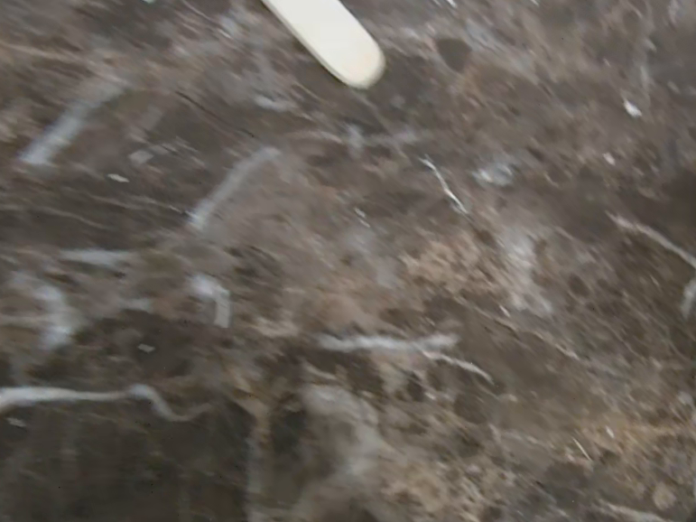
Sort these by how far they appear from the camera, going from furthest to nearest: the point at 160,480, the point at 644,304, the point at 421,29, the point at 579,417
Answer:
the point at 421,29
the point at 644,304
the point at 579,417
the point at 160,480

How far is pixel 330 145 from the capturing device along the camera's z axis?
0.233 metres

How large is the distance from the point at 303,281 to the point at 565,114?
0.451 ft

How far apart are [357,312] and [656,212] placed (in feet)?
0.457

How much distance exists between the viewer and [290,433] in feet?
0.624

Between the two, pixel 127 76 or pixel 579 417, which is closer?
pixel 579 417

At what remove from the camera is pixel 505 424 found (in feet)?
0.661

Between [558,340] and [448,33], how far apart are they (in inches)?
5.22

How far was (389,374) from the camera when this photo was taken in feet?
0.663

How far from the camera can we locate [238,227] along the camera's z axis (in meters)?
0.214

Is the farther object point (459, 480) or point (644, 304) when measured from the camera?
point (644, 304)

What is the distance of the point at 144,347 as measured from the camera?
194mm

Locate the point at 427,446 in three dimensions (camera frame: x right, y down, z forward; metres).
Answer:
(0.027, 0.057, 0.195)

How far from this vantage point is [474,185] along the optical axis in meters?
0.237

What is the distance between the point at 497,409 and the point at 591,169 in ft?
0.362

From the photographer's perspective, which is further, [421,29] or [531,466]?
[421,29]

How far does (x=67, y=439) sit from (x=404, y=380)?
0.330 ft

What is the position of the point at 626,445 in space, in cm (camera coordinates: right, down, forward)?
(10.1, 6.3, 20.5)

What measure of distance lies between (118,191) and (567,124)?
0.585 feet

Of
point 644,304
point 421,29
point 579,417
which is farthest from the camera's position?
point 421,29

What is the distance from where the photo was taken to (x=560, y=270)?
0.750 feet

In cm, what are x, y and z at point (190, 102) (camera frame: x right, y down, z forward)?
(-5.4, -5.2, 23.0)

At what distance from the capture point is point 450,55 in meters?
0.260
